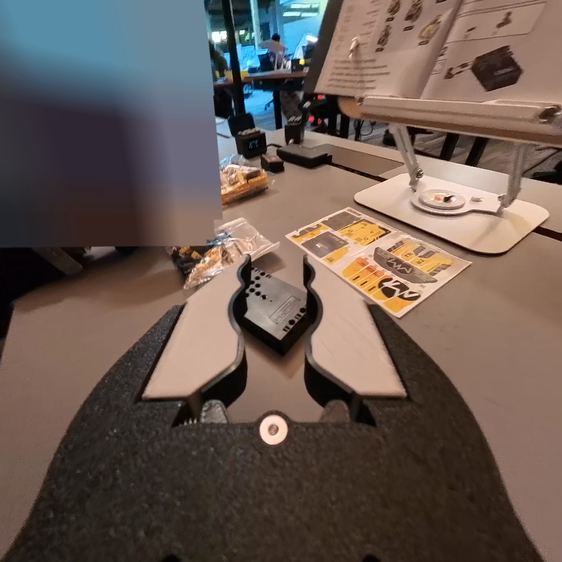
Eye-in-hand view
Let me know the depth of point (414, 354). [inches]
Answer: Its depth is about 2.9 in.
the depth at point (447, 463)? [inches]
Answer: It's 2.0 in away.
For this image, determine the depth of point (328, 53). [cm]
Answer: Somewhere near 35.3 cm.
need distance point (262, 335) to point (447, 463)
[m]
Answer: About 0.168 m apart.
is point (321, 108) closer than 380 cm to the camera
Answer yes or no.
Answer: yes
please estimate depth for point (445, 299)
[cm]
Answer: Looks like 23.7 cm.
